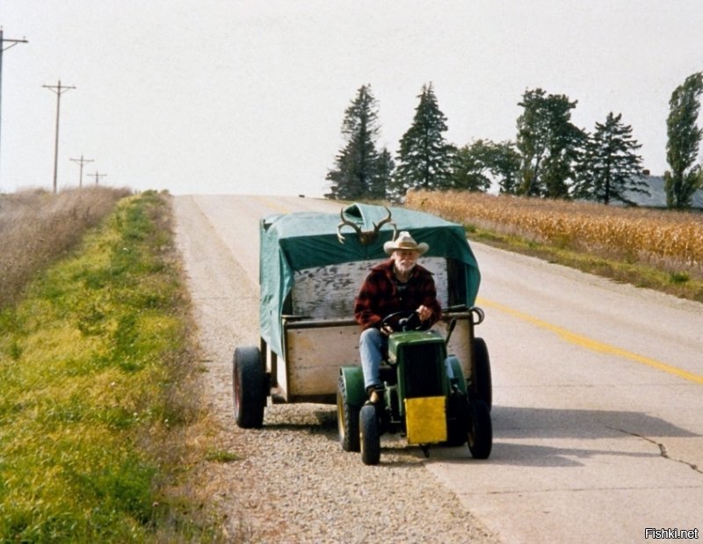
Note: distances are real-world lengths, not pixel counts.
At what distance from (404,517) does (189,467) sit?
6.76 feet

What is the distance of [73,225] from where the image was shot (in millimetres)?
37438

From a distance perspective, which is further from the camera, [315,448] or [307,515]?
[315,448]

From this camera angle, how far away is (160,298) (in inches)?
824

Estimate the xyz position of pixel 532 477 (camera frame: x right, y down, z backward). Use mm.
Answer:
(1335, 1521, -8289)

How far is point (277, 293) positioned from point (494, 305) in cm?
1121

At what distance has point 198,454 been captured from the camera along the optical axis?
9164 mm

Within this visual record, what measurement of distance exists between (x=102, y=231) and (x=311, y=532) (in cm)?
3163

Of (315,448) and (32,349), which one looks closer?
(315,448)

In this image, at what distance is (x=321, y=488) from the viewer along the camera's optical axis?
818 cm

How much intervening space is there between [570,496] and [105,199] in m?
48.3

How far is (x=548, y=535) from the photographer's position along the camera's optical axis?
6824 mm

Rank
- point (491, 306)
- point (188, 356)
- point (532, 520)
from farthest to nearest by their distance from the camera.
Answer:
point (491, 306)
point (188, 356)
point (532, 520)

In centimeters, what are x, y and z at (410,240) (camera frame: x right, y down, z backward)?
(49, -26, -918)

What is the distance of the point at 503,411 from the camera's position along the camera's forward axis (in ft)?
36.9

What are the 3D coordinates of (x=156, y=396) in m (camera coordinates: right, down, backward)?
(-1.94, 1.25, -11.19)

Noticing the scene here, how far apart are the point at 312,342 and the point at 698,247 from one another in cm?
1863

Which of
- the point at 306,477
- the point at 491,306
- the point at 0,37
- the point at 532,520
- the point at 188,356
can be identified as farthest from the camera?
the point at 0,37

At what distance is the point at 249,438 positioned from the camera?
10.1 m

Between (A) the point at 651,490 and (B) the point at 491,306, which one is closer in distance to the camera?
(A) the point at 651,490

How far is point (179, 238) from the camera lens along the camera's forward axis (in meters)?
36.2

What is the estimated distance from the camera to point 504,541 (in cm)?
672

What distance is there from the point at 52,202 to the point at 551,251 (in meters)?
28.6
